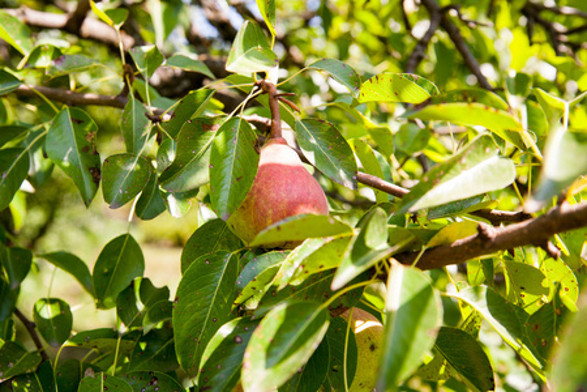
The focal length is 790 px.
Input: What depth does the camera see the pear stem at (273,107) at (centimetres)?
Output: 51 centimetres
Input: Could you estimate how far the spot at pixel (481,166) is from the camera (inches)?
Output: 15 inches
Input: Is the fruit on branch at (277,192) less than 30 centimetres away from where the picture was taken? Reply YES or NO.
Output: NO
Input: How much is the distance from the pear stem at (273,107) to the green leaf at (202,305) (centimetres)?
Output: 14 centimetres
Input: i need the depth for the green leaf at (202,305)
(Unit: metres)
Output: 0.46 metres
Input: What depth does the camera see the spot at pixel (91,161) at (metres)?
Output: 0.59 metres
